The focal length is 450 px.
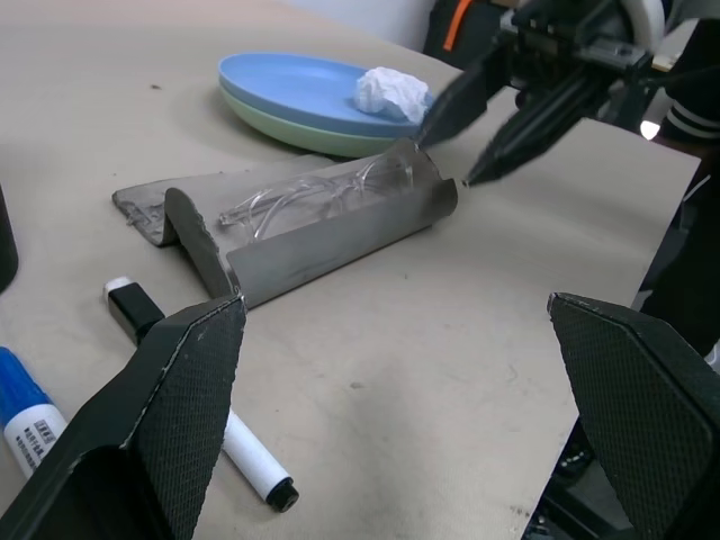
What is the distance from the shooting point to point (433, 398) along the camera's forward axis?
0.518 feet

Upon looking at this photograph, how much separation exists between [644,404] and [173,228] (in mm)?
175

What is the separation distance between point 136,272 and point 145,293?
0.01 metres

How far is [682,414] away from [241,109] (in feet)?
0.94

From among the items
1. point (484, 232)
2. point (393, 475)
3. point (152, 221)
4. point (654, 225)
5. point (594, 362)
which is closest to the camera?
point (594, 362)

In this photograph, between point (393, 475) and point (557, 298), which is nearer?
point (557, 298)

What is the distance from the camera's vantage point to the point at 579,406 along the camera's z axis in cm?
8.8

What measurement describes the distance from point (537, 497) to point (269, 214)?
145 millimetres

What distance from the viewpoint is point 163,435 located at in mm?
62

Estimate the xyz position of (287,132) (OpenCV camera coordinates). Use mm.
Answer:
(-47, -89, 277)

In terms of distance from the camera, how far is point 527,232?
0.27 m

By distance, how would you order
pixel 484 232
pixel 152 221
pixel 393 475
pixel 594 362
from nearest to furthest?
pixel 594 362
pixel 393 475
pixel 152 221
pixel 484 232

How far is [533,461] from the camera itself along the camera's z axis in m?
0.15

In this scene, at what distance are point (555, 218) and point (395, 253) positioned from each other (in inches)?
5.37

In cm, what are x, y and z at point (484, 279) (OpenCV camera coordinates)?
(6.1, 0.3, 22.0)

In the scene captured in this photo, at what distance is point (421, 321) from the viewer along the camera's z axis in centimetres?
19.0

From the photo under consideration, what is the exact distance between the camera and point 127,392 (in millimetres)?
61

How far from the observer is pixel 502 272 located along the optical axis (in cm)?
22.7

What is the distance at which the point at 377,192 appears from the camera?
221 millimetres

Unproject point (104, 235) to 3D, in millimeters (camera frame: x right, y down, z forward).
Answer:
(-111, -16, 189)

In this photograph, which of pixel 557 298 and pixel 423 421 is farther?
pixel 423 421

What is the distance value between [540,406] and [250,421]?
0.350 feet

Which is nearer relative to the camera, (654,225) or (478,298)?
(478,298)
